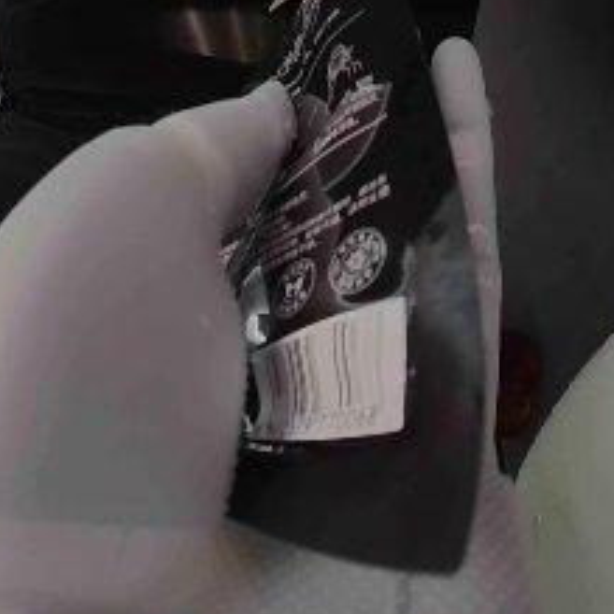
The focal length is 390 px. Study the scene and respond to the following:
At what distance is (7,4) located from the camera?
84.7cm

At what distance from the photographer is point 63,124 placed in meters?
1.078

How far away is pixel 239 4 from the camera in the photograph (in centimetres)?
89.2

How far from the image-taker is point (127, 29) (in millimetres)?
936

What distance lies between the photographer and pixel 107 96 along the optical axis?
3.573 feet

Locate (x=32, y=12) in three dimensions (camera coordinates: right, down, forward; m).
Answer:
(-0.901, -0.784, 0.876)

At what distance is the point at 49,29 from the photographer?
0.922 metres

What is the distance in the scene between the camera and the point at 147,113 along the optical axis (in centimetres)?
108.3

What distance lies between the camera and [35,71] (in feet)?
3.357

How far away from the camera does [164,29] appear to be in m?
0.941
